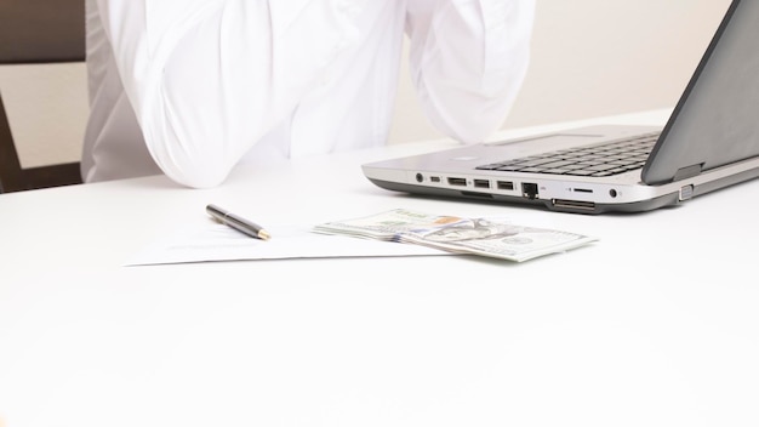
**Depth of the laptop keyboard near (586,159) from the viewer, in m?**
0.887 m

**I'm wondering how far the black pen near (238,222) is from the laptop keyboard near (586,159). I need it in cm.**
26.0 cm

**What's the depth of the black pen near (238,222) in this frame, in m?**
0.831 m

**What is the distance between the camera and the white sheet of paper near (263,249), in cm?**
77.5 cm

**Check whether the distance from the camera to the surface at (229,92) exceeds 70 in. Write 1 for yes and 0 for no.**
0

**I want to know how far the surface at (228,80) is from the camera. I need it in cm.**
105.7 cm

